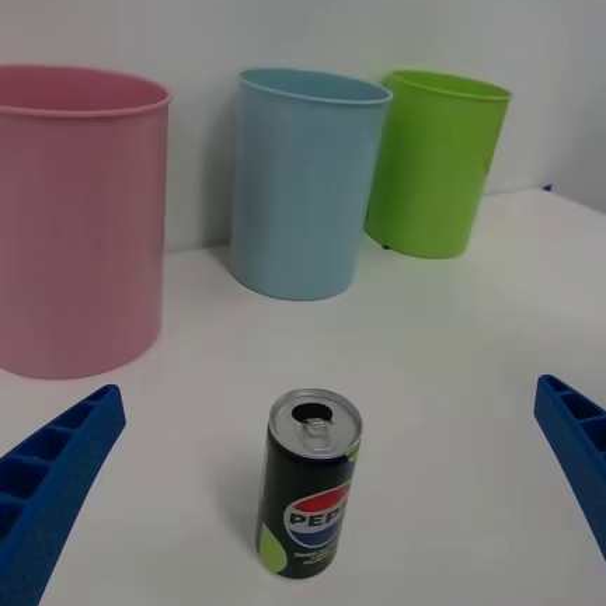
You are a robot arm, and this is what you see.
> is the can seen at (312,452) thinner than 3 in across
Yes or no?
Yes
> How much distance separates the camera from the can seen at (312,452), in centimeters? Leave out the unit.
28.6
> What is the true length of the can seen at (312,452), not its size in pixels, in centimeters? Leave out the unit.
11.1
